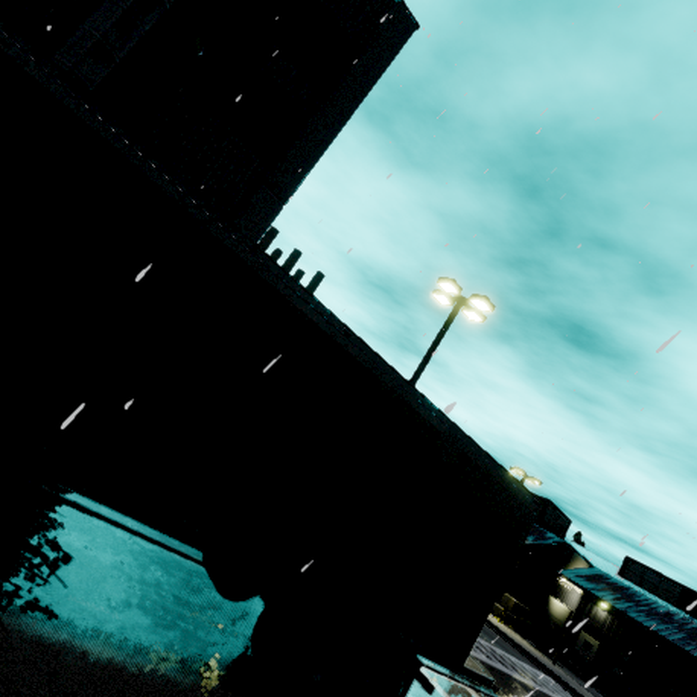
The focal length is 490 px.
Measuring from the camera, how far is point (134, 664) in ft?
16.1

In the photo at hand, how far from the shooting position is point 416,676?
8.26 metres

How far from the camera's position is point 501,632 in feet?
103

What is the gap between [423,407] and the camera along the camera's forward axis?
22.2 feet

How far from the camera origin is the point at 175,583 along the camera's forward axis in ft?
23.4

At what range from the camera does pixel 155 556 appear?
24.6ft

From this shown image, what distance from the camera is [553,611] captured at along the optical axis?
46.3 m

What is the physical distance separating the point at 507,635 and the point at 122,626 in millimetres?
31111

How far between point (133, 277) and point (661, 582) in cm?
5648

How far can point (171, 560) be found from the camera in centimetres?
775

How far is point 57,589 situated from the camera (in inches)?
198

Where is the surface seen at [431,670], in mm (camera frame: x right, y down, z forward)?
(1835, 7496, 12754)

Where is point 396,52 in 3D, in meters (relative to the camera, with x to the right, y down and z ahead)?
(1.46, -9.24, 14.47)

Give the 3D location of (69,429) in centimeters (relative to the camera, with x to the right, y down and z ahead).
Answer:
(-256, 73, 429)
